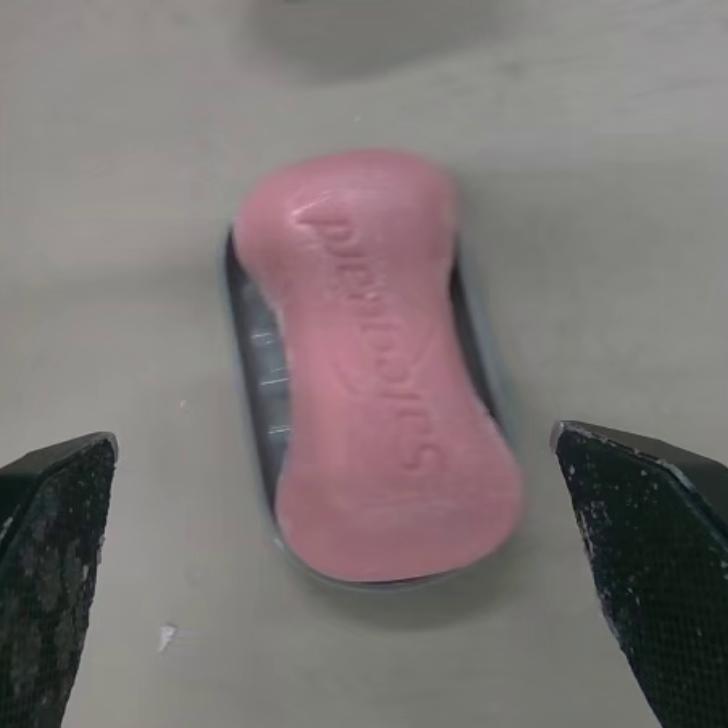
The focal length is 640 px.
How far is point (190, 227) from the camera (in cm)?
16.3
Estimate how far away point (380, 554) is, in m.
0.121
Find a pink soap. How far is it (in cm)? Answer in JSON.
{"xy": [400, 487], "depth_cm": 11.9}
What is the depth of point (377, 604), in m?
0.138
